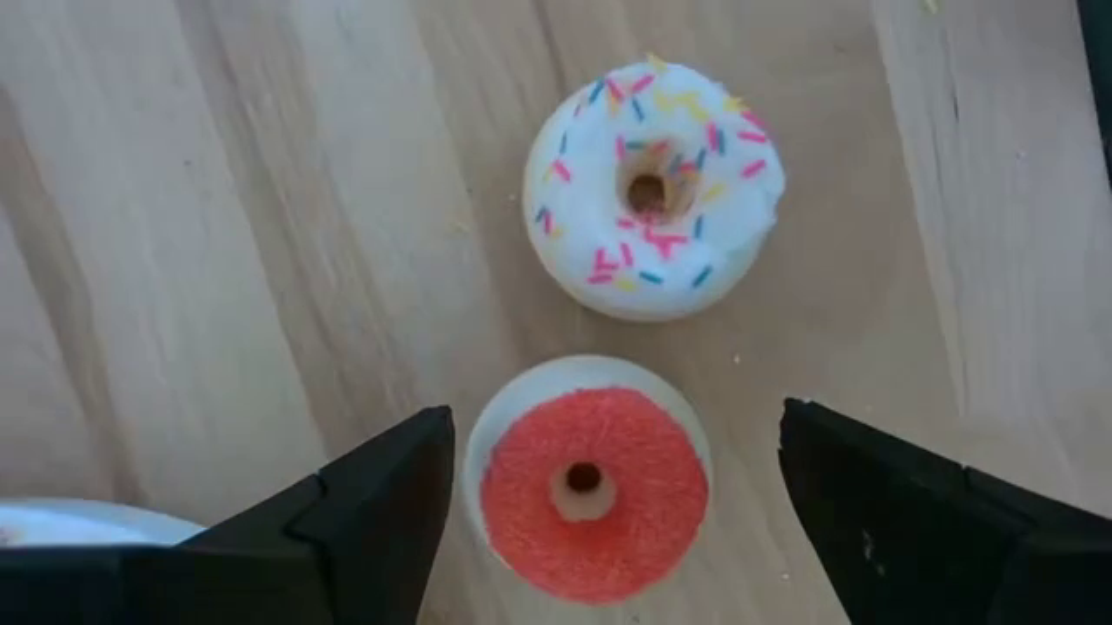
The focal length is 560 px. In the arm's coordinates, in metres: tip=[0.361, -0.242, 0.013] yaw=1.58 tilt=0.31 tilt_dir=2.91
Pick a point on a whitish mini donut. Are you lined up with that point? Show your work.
Whitish mini donut: pixel (654, 172)
Spot straight below the gripper: (612, 416)
Gap right in the picture: about 0.009 m
Gap up in the picture: about 0.049 m
Picture right, in the arm's axes = (cos(yaw), sin(yaw)) = (cos(1.58), sin(1.58)) = (-0.009, 1.000)
Picture up, in the arm's axes = (-sin(yaw), cos(yaw)) = (-1.000, -0.009)
Move = gap right * picture right + gap up * picture up = 0.009 * (-0.009, 1.000) + 0.049 * (-1.000, -0.009) = (-0.049, 0.009) m
Target = tip + move = (0.361, -0.242) + (-0.049, 0.009) = (0.312, -0.233) m
Distance to move = sqrt((-0.049)^2 + 0.009^2) = 0.050 m
Lined up (within 0.02 m)? 0.050 >= 0.02, so no
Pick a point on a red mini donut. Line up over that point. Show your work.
Red mini donut: pixel (593, 561)
Spot straight below the gripper: (612, 416)
Gap right in the picture: about -0.004 m
Gap up in the picture: about -0.028 m
Picture right, in the arm's axes = (cos(yaw), sin(yaw)) = (cos(1.58), sin(1.58)) = (-0.009, 1.000)
Picture up, in the arm's axes = (-sin(yaw), cos(yaw)) = (-1.000, -0.009)
Move = gap right * picture right + gap up * picture up = -0.004 * (-0.009, 1.000) + (-0.028) * (-1.000, -0.009) = (0.028, -0.004) m
Target = tip + move = (0.361, -0.242) + (0.028, -0.004) = (0.389, -0.246) m
Distance to move = sqrt(0.028^2 + (-0.004)^2) = 0.028 m
Lined up already (within 0.02 m)? 0.028 >= 0.02, so no
